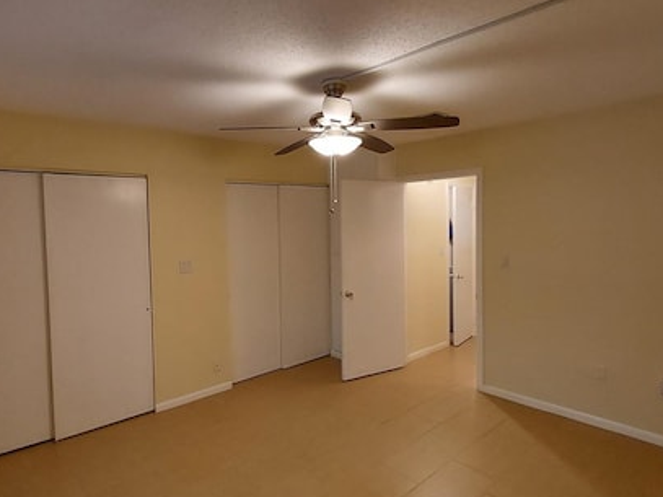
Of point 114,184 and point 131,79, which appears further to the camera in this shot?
point 114,184

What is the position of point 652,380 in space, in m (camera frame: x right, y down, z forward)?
(2.09, 0.87, 3.15)

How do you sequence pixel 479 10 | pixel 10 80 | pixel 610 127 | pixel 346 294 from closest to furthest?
pixel 479 10 < pixel 10 80 < pixel 610 127 < pixel 346 294

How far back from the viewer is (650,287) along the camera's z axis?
3124 millimetres

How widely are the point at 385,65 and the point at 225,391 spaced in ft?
9.86

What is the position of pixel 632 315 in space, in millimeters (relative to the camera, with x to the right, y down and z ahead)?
(2009, 450, 3200)

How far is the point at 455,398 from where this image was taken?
3766 mm

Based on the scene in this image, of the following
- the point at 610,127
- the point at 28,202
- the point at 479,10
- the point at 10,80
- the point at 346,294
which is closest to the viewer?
the point at 479,10

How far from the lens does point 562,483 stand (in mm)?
2641

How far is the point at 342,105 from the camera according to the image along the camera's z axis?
2098 mm

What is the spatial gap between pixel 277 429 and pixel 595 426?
2.30 m

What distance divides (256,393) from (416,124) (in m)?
2.72

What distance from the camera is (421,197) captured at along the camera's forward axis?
186 inches

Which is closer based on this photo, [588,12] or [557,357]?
[588,12]

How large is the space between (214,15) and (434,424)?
9.93 ft

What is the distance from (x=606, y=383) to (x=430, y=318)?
1.85 meters

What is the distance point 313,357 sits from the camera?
467cm

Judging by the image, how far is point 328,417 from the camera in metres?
3.33

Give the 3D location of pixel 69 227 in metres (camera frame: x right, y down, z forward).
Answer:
(-1.88, -0.15, 2.81)

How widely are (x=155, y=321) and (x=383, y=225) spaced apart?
230cm

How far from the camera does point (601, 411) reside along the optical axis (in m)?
3.37

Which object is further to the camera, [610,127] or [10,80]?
[610,127]

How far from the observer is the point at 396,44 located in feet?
6.15
